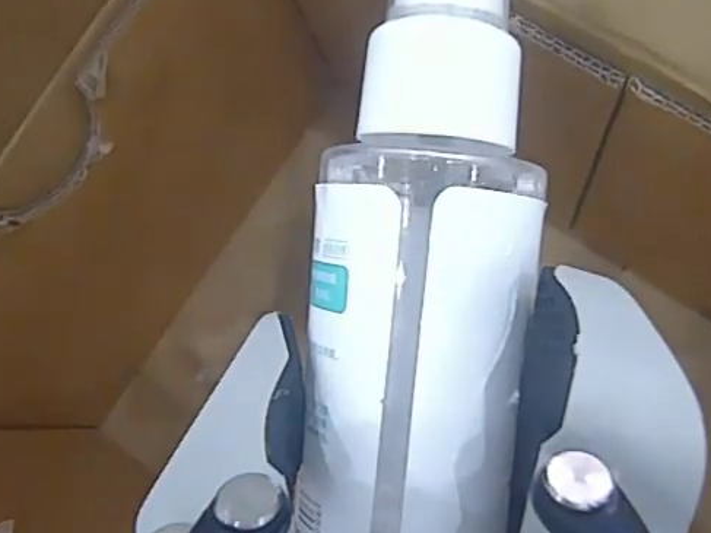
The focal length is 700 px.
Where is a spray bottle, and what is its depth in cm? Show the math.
Location: (429, 215)
Endpoints: (313, 271), (531, 296)
Size in pixels = √((531 − 313)² + (296 − 271)²) = 219 px
True size ≈ 3.6 cm
Distance from the camera = focal length × true size / size in pixels = 700 × 3.6 / 219 = 11.5 cm
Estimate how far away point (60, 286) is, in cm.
27.6
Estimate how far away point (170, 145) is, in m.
0.281
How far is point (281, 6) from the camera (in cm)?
28.4
